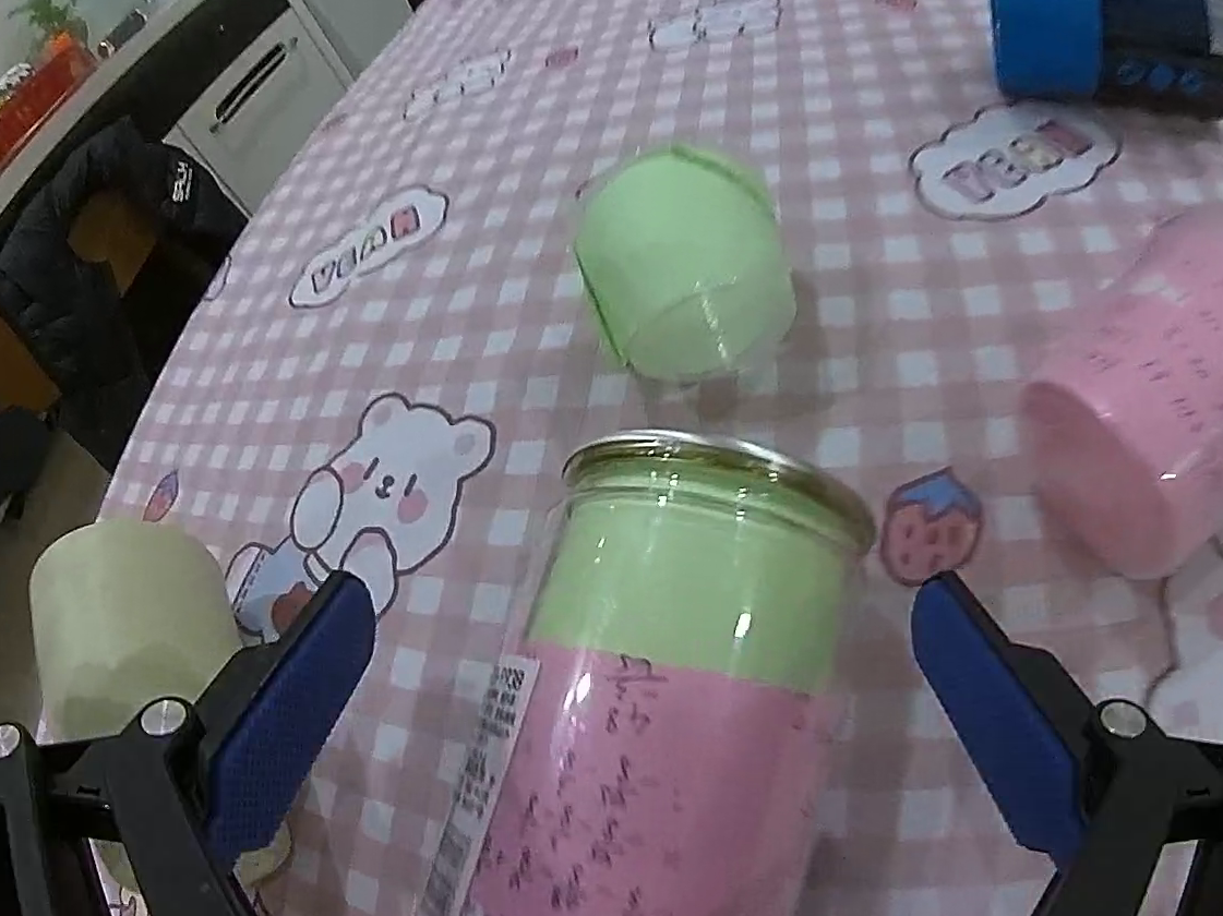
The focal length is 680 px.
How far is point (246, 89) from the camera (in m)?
1.061
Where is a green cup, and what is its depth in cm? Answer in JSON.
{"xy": [682, 257], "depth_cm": 16.7}
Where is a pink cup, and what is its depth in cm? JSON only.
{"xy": [1209, 361], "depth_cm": 9.7}
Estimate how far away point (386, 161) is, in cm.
36.7
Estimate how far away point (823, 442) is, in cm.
18.1
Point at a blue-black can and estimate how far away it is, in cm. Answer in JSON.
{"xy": [1081, 26], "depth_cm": 18.2}
